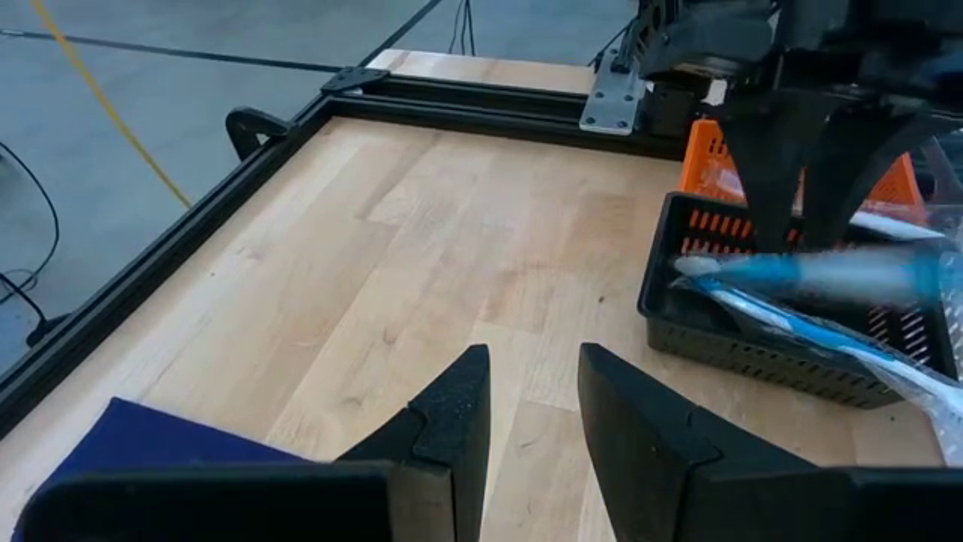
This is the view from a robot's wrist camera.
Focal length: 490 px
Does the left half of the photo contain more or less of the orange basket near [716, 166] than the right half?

less

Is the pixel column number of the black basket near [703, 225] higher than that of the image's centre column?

yes

